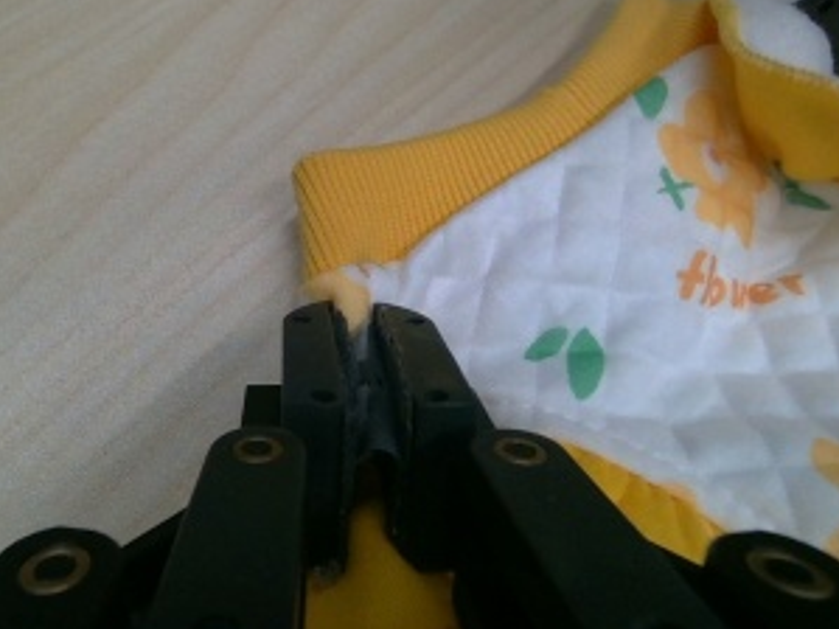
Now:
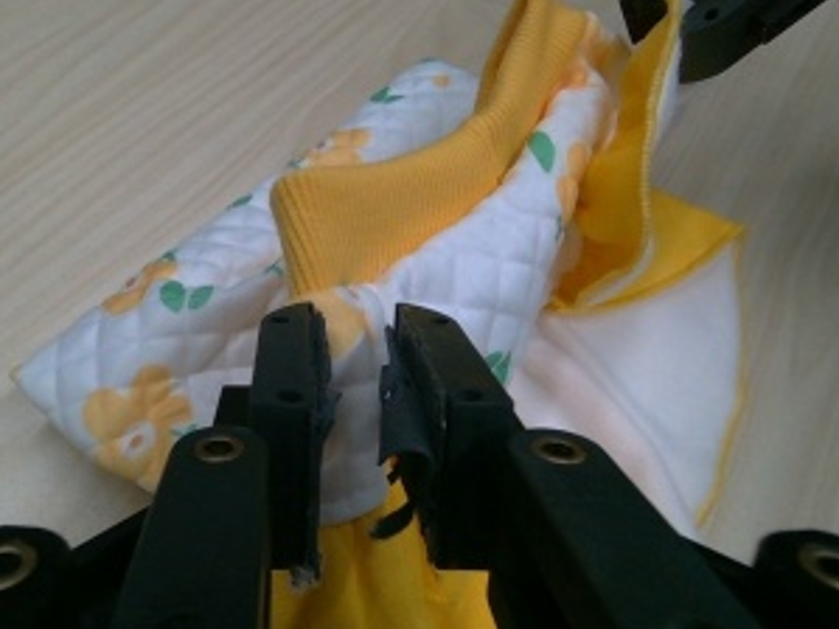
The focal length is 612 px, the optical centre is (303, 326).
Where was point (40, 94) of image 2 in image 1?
[334, 28]
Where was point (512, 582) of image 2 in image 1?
on the gripper
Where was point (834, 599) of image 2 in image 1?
on the gripper
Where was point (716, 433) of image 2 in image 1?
out of view
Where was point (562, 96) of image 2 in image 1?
moved
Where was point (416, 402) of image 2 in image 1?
on the gripper
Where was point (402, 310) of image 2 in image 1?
on the gripper
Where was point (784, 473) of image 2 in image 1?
out of view
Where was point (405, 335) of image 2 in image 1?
on the gripper
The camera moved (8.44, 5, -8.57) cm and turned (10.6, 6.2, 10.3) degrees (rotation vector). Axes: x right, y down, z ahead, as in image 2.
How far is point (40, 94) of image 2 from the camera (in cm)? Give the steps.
In image 1: (334, 28)
Lens distortion: small
Without the rotation = (334, 28) rotated by (-10.6, -6.2, -10.3) degrees = (227, 161)
Disparity in x = 227 - 40 = 187 px
Pixels from centre = 227 - 303 = -76 px
Depth = (focal length * move right - pixels from centre * move ahead) / disparity = (612 * 8.44 - (-76) * (-8.57)) / 187 = (5165.28 - 651.32) / 187 = 4513.96 / 187 = 24.1 cm
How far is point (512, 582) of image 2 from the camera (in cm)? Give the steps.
In image 1: it moves with the camera, so can't triangulate
Depth ≈ 6.9 cm
